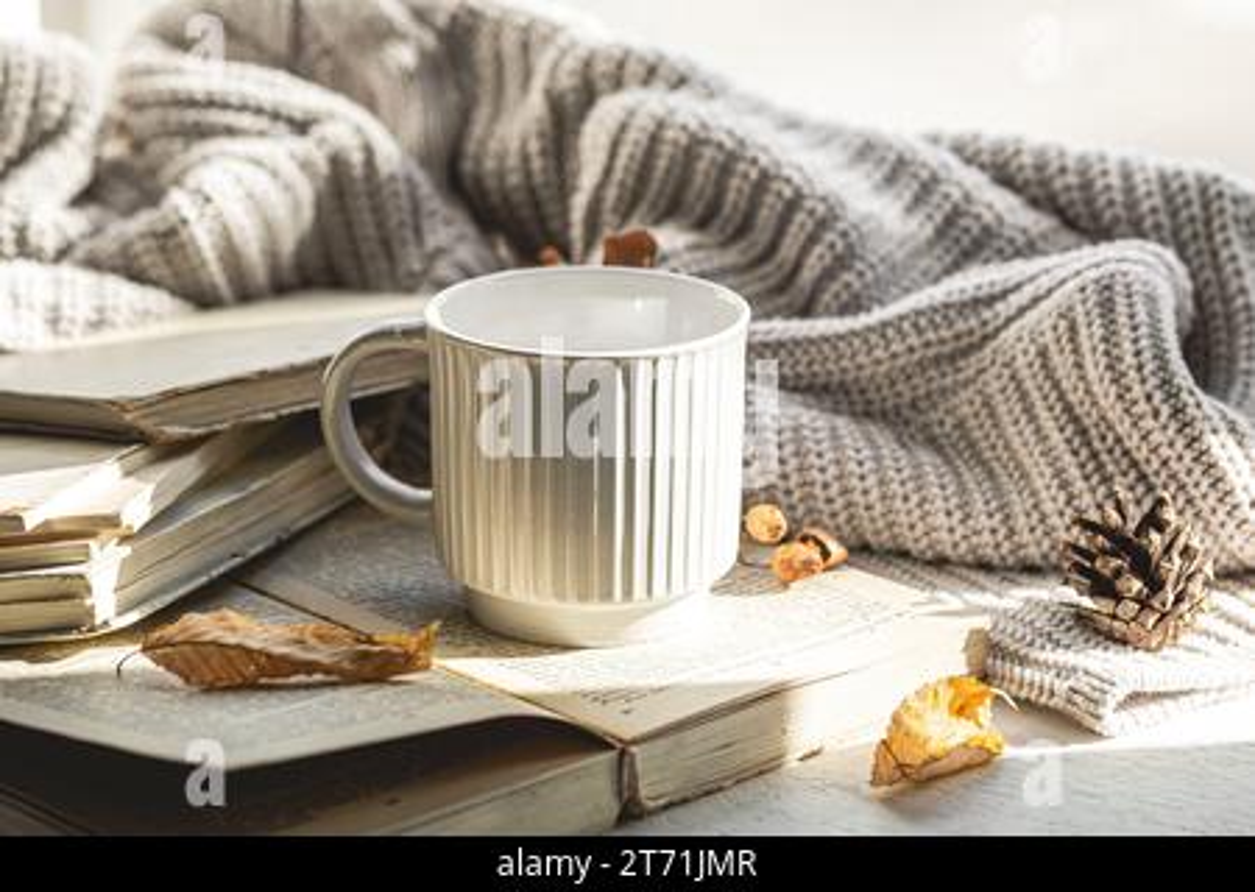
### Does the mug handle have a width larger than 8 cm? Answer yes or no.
no

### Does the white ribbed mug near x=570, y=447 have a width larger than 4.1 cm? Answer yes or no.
yes

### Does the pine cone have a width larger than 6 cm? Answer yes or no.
no

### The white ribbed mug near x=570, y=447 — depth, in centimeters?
70.1 cm

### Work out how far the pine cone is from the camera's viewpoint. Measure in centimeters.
75.1 cm

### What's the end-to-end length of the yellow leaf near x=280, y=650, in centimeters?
7.2 cm

